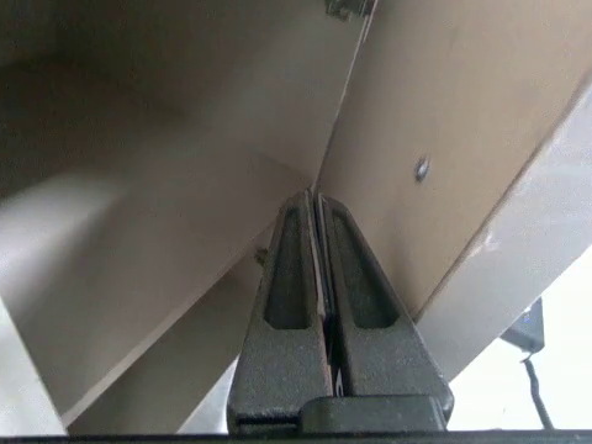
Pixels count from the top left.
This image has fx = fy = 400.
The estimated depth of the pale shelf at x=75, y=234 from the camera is 38.1 cm.
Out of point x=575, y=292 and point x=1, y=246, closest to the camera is point x=1, y=246.
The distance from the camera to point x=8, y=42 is 54.8 cm.
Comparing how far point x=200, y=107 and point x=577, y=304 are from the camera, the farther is point x=577, y=304.
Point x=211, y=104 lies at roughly 53.9 cm from the camera.
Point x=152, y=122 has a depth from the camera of 54.4 cm.
